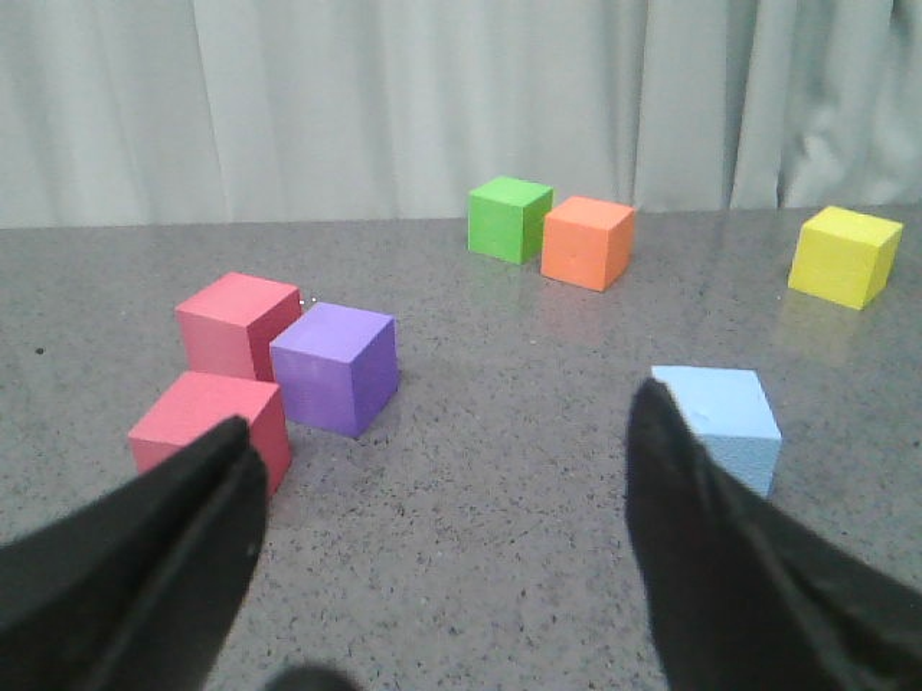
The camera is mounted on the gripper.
Suppose you list the objects from nearest to farthest relative to the camera. Is the yellow cube at (846, 248) listed earlier than the smooth blue block at (725, 406)?
no
Asked which side of the smooth blue block at (725, 406) the purple cube at (334, 359) is on, which answer would be the truth, left or right?
left
Is it accurate to tell a viewer of this photo that the rough block at (507, 208) sits on the right side of the smooth blue block at (725, 406)?
no
If the yellow cube at (846, 248) got shoved away from the rough block at (507, 208), would it move to the right from the camera's view?
yes
Which way should the camera pan to push the smoother block at (199, 399) out of the frame as quickly as possible: right or left?
right
If this image were projected onto a thin screen and watched from in front of the screen, would the purple cube at (334, 359) appear to the left or right of the yellow cube at (846, 248)?
left
